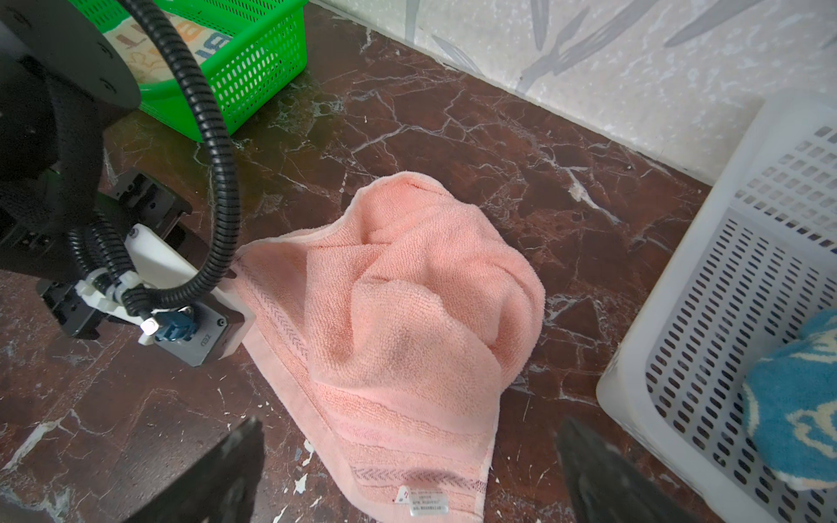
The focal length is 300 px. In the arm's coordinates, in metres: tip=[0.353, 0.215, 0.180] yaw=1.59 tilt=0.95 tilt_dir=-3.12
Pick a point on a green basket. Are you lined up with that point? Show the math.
Green basket: at (254, 66)
Spot straight below the gripper: (405, 429)
Error right in the image ≈ -0.174 m
Error up in the image ≈ 0.350 m
Image right, in the arm's axes = (cos(yaw), sin(yaw)) = (cos(1.59), sin(1.59)) = (-0.019, 1.000)
Image up, in the arm's axes = (-sin(yaw), cos(yaw)) = (-1.000, -0.019)
Move = error right × image right + error up × image up = -0.174 × (-0.019, 1.000) + 0.350 × (-1.000, -0.019) = (-0.347, -0.181) m
Target = tip + move = (0.353, 0.215) + (-0.347, -0.181) = (0.006, 0.034) m
Distance to move = √((-0.347)² + (-0.181)²) = 0.391 m
Lined up (within 0.02 m)? 0.391 ≥ 0.02, so no
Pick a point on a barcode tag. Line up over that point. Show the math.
Barcode tag: at (428, 500)
Spot straight below the gripper: (405, 429)
Error right in the image ≈ 0.017 m
Error up in the image ≈ -0.044 m
Image right, in the arm's axes = (cos(yaw), sin(yaw)) = (cos(1.59), sin(1.59)) = (-0.019, 1.000)
Image up, in the arm's axes = (-sin(yaw), cos(yaw)) = (-1.000, -0.019)
Move = error right × image right + error up × image up = 0.017 × (-0.019, 1.000) + (-0.044) × (-1.000, -0.019) = (0.044, 0.018) m
Target = tip + move = (0.353, 0.215) + (0.044, 0.018) = (0.397, 0.233) m
Distance to move = √(0.044² + 0.018²) = 0.048 m
Already lined up (within 0.02 m)? 0.048 ≥ 0.02, so no
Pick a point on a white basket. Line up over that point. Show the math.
White basket: at (748, 278)
Spot straight below the gripper: (405, 429)
Error right in the image ≈ 0.346 m
Error up in the image ≈ 0.124 m
Image right, in the arm's axes = (cos(yaw), sin(yaw)) = (cos(1.59), sin(1.59)) = (-0.019, 1.000)
Image up, in the arm's axes = (-sin(yaw), cos(yaw)) = (-1.000, -0.019)
Move = error right × image right + error up × image up = 0.346 × (-0.019, 1.000) + 0.124 × (-1.000, -0.019) = (-0.131, 0.344) m
Target = tip + move = (0.353, 0.215) + (-0.131, 0.344) = (0.222, 0.559) m
Distance to move = √((-0.131)² + 0.344²) = 0.368 m
Already lined up (within 0.02 m)? 0.368 ≥ 0.02, so no
